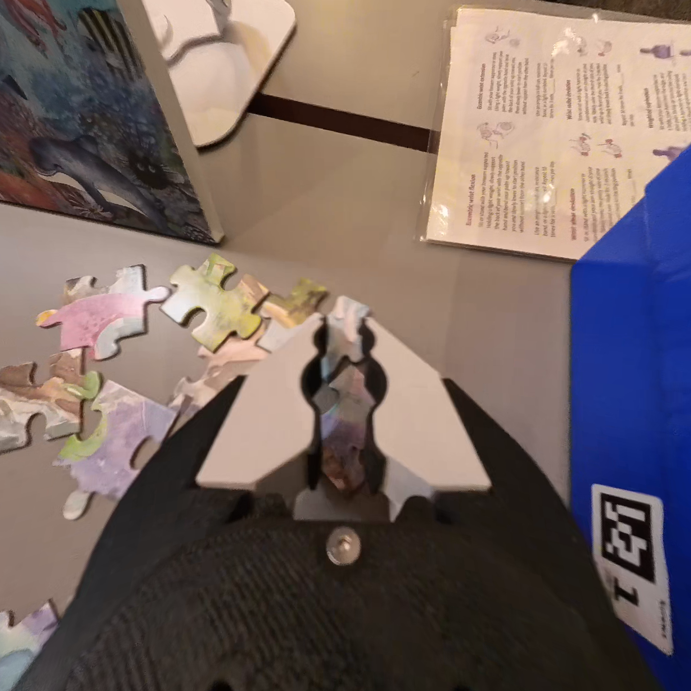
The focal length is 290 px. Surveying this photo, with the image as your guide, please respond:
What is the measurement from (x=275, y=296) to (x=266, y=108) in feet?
0.501

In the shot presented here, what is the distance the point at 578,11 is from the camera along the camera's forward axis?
22.7cm

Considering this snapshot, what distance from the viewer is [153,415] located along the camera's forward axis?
0.150 meters

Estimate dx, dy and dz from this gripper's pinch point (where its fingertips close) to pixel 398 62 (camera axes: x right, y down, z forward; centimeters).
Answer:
(4.0, -20.0, 6.7)

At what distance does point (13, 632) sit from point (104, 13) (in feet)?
0.805

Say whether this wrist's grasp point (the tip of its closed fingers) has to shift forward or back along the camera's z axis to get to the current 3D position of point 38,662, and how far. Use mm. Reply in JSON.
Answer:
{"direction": "back", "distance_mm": 111}

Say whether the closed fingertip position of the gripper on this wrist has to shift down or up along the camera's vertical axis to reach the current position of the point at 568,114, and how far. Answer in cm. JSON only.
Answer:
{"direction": "up", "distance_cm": 14.2}

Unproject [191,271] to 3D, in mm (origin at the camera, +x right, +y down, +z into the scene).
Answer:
(-92, -44, 173)

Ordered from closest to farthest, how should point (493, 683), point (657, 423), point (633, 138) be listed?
point (493, 683), point (657, 423), point (633, 138)

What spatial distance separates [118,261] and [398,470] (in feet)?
0.670

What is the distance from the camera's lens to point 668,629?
81 mm

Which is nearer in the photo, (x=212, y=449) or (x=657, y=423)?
(x=212, y=449)

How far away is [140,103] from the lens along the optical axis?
0.393ft

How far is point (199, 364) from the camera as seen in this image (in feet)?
0.515

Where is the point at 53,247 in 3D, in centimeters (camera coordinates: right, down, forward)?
(-18.4, -6.2, 18.3)

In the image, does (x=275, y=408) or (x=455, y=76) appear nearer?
(x=275, y=408)

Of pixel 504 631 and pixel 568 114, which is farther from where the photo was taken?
pixel 568 114

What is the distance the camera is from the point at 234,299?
167 mm

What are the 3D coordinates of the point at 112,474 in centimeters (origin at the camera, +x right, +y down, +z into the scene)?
(-11.4, 6.3, 14.2)

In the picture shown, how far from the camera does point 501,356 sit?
0.152m

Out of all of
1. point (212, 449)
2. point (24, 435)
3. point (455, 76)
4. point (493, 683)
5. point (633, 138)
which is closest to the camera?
point (493, 683)

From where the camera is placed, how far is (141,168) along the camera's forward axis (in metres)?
0.145

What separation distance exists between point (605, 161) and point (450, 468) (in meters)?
0.233

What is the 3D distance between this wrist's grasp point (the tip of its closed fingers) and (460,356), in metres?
0.064

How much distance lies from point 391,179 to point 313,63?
0.127 metres

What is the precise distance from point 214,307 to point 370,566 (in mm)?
153

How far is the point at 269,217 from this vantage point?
184mm
